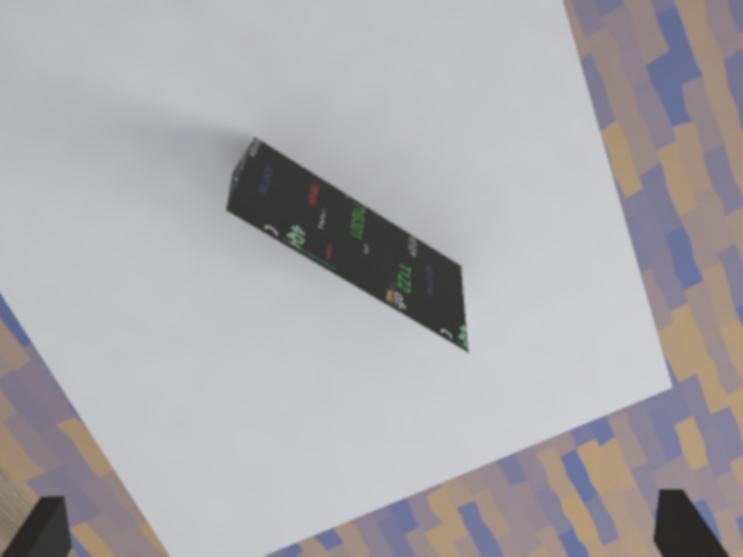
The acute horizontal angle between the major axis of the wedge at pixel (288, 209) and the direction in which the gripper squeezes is 34 degrees.
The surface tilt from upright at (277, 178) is 17 degrees.
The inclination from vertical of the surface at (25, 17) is 90 degrees.
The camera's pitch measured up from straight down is 22 degrees.
